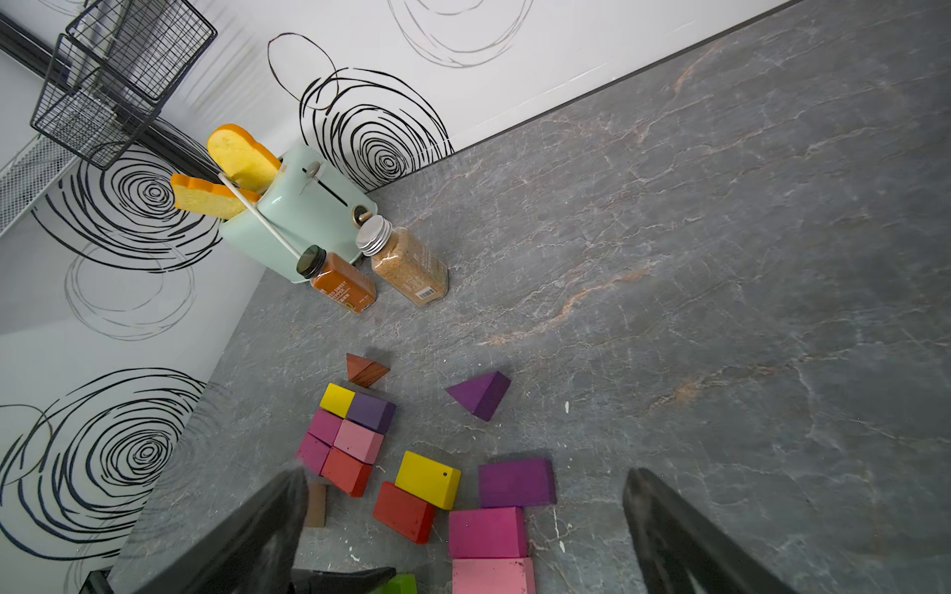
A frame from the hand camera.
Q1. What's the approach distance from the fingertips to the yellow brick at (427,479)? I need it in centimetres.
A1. 13.5 cm.

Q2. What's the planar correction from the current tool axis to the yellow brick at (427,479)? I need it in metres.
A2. Left by 0.036 m, down by 0.183 m.

